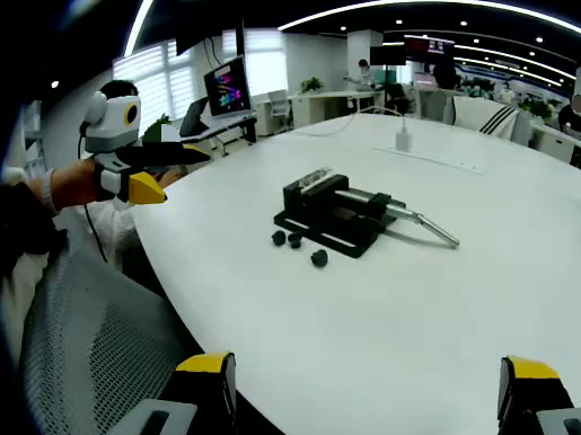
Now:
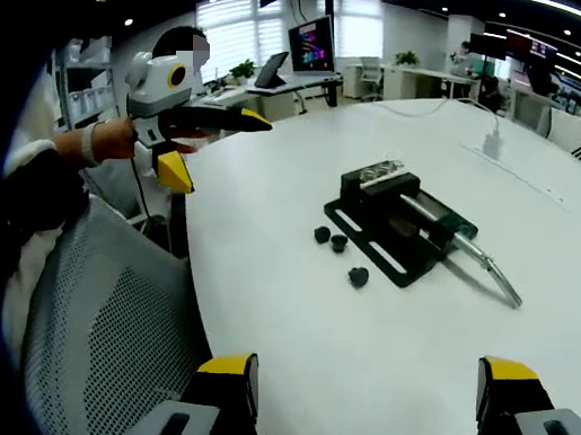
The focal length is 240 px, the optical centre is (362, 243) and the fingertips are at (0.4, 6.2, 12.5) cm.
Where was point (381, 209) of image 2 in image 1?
[322, 205]
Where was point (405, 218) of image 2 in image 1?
[344, 207]
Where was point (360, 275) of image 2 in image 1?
[320, 256]
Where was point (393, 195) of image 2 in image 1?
[329, 193]
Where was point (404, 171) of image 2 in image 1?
[333, 174]
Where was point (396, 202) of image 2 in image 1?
[333, 198]
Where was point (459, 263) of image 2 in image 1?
[398, 229]
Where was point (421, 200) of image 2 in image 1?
[353, 191]
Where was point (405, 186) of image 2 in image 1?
[337, 184]
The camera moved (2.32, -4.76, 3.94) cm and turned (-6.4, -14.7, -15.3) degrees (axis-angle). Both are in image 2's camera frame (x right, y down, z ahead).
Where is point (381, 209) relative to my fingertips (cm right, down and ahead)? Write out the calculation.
Same point in image 1: (322, 205)
Lens distortion: small
With the camera's turn undone = (322, 205) rotated by (6.4, 14.7, 15.3) degrees = (398, 176)
Disparity in y = 176 − 209 = -33 px
Pixels from centre = 176 − 243 = -67 px
Depth = (focal length × move down − pixels from centre × move ahead) / disparity = (240 × (-4.76) − (-67) × 3.94) / (-33) = (-1142.4 − (-263.98)) / (-33) = -878.42 / (-33) = 26.6 cm
Right of the camera ≈ 2.2 cm
Down from the camera ≈ -3.9 cm
Offset = (right, down, depth) − fingertips = (2.2, -3.9, 26.6) − (0.4, 6.2, 12.5) = (1.8, -10.1, 14.1) cm
Would closing now pinch that exact spot? no
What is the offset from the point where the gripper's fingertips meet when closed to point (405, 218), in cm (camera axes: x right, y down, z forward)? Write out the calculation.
Same point in image 1: (344, 207)
Lens distortion: small
With the camera's turn undone = (344, 207) rotated by (6.4, 14.7, 15.3) degrees = (420, 183)
Disparity in y = 183 − 218 = -35 px
Pixels from centre = 183 − 243 = -60 px
Depth = (focal length × move down − pixels from centre × move ahead) / disparity = (240 × (-4.76) − (-60) × 3.94) / (-35) = (-1142.4 − (-236.4)) / (-35) = -906 / (-35) = 25.9 cm
Right of the camera = (x − centre x) × depth / focal length = (405 − 362) × 25.9 / 240 = 4.6 cm
Down from the camera = (y − centre y) × depth / focal length = (218 − 243) × 25.9 / 240 = -2.7 cm
Offset = (right, down, depth) − fingertips = (4.6, -2.7, 25.9) − (0.4, 6.2, 12.5) = (4.2, -8.9, 13.4) cm
Would closing now pinch that exact spot? no
